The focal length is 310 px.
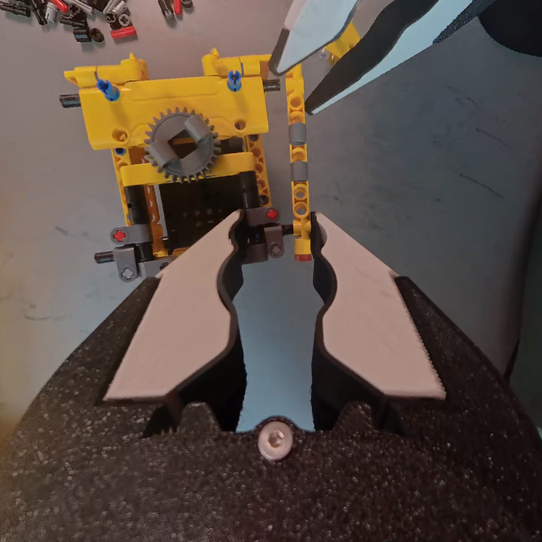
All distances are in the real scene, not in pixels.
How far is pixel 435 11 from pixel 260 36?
0.130 metres

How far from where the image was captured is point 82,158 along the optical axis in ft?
0.698

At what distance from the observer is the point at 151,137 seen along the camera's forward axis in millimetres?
114

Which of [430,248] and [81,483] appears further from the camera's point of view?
[430,248]

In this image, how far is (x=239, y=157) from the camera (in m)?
0.129

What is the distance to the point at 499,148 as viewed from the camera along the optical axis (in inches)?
9.05

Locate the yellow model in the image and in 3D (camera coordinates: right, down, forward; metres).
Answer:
[176, 134], at (-0.037, -0.053, 0.116)

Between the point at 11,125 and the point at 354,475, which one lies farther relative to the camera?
the point at 11,125

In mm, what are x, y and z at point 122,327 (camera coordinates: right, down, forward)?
(-37, 14, 81)

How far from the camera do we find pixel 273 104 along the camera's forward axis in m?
0.215

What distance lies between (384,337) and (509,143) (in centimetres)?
25.4

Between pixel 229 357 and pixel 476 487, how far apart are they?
0.050 metres

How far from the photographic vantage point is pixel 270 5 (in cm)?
20.2

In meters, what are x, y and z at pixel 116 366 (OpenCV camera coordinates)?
(-0.034, 0.021, 0.072)

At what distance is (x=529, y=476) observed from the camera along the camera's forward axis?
2.07 inches

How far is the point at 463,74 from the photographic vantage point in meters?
0.218

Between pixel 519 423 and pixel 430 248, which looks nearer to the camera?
pixel 519 423

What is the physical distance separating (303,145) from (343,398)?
10.3 centimetres

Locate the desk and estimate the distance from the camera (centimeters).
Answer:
(413, 178), 23.0 centimeters
